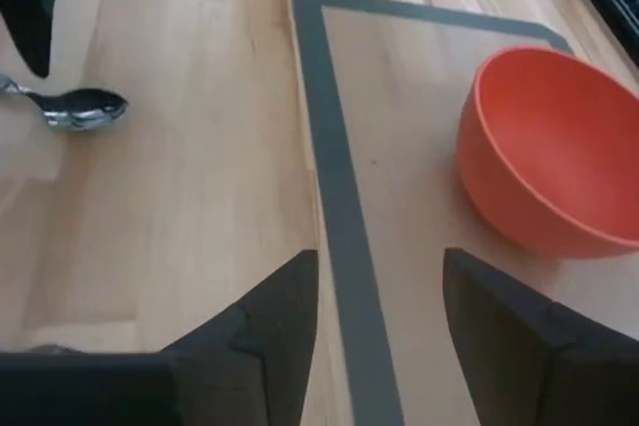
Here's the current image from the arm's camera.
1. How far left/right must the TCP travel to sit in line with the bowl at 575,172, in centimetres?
16.0 centimetres to the right.
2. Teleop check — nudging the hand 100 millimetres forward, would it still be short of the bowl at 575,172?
Yep.
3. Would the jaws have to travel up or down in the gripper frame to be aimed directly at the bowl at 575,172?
Down.
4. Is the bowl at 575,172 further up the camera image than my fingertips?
Yep.
